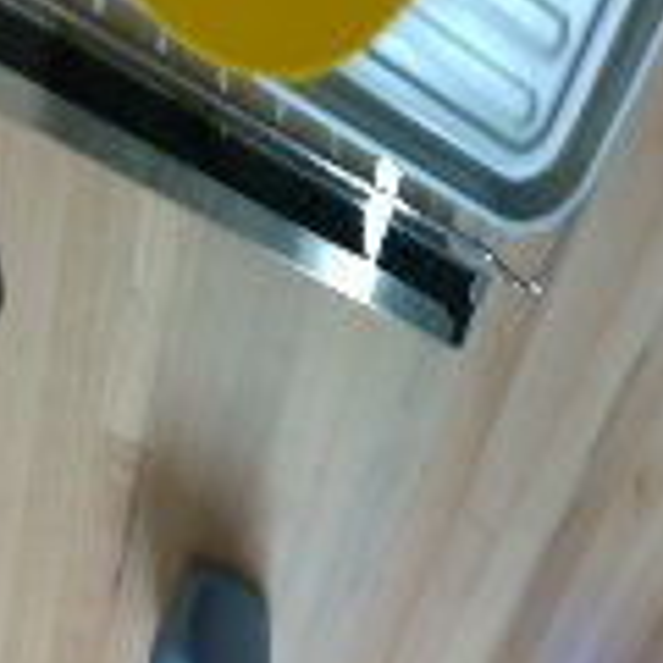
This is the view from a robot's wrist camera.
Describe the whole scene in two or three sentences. A shiny metal tray with raised ridges sits at the top right, beside a wire rack and a black and silver strip. A smooth yellow object with a curved edge is partly visible at the top. Everything is on a light wood-grain surface, and a dark gripper finger shows at the bottom edge.
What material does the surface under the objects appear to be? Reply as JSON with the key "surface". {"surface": "wood"}
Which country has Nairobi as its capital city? Nairobi is the capital of Kenya.
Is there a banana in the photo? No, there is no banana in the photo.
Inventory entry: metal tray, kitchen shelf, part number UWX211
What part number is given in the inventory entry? The part number is UWX211.
If I'm looking through this camera, how far away is the point at column 527, row 52? Answer in a sentence. The distance between the camera and the point at column 527, row 52 comes out to 24.6 cm.
Compute the depth of the ridged baking sheet at pixel column 544, row 91 in camera coordinates. Answer in a sentence. Seen from the camera, the ridged baking sheet at pixel column 544, row 91 lies at a depth of 25.2 cm.
